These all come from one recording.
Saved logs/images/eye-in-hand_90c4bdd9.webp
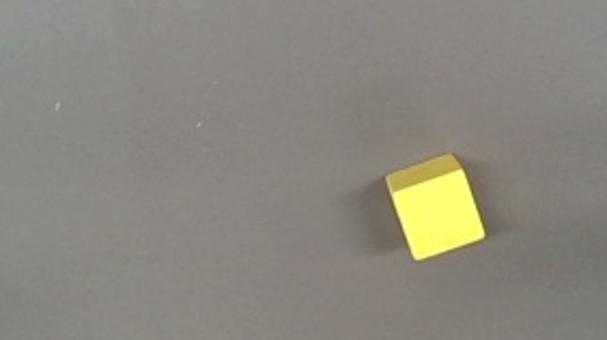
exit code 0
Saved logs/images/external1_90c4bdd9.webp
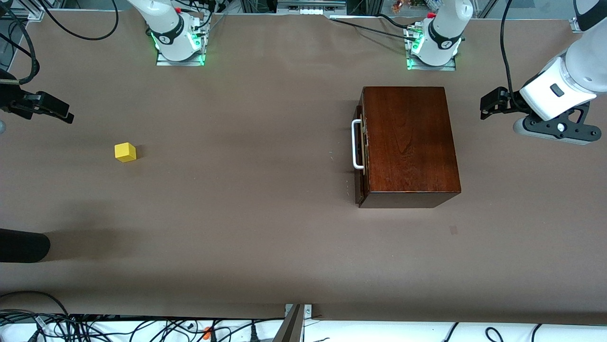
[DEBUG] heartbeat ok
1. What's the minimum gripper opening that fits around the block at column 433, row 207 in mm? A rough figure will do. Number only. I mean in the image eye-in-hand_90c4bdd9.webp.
50
